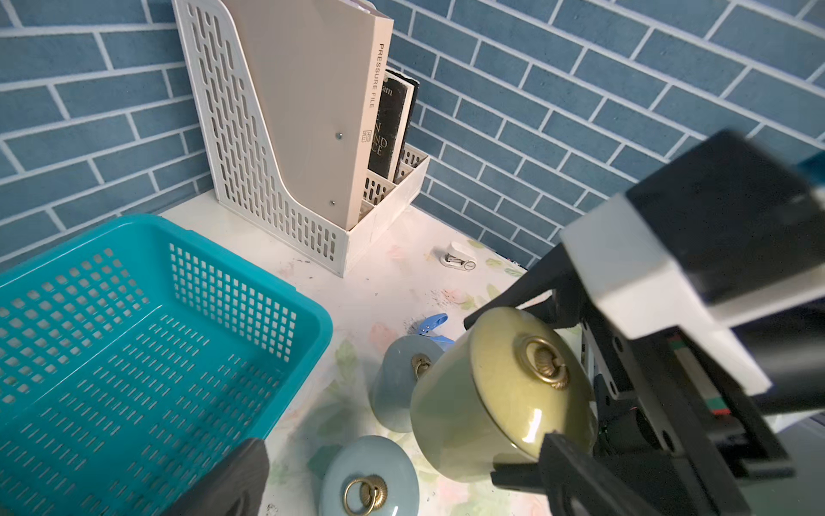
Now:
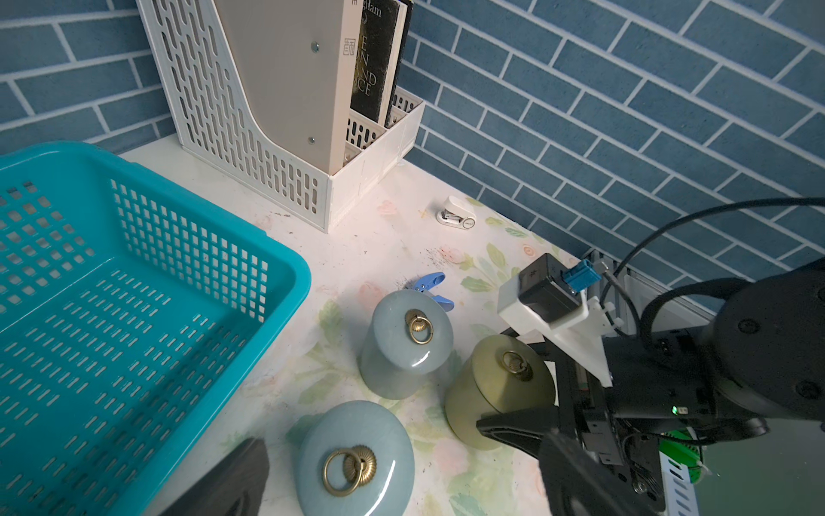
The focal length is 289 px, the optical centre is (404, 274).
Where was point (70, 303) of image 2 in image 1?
[128, 345]
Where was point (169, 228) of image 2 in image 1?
[214, 283]
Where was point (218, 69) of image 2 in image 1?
[256, 146]
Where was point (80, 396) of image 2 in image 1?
[136, 427]
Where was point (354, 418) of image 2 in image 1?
[367, 450]
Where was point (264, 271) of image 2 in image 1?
[293, 320]
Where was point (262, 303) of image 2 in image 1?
[288, 346]
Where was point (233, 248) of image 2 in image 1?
[268, 300]
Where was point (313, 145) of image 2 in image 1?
[333, 207]
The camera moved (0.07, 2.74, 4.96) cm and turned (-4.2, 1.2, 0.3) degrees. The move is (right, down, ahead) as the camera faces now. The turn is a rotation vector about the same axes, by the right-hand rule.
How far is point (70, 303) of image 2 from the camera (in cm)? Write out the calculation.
In image 1: (128, 345)
Lens distortion: small
Corrected for the turn = (128, 345) rotated by (4.2, -1.2, -0.3) degrees = (121, 326)
Disparity in x = 121 - 70 = 51 px
Pixels from centre = 121 - 404 = -283 px
Depth = (focal length * move right - pixels from centre * move ahead) / disparity = (289 * 0.07 - (-283) * 4.96) / 51 = (20.23 - (-1403.68)) / 51 = 1423.91 / 51 = 27.9 cm
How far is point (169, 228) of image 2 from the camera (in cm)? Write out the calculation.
In image 1: (214, 283)
Lens distortion: small
Corrected for the turn = (214, 283) rotated by (4.2, -1.2, -0.3) degrees = (205, 263)
Disparity in x = 205 - 169 = 36 px
Pixels from centre = 205 - 404 = -199 px
Depth = (focal length * move right - pixels from centre * move ahead) / disparity = (289 * 0.07 - (-199) * 4.96) / 36 = (20.23 - (-987.04)) / 36 = 1007.27 / 36 = 28.0 cm
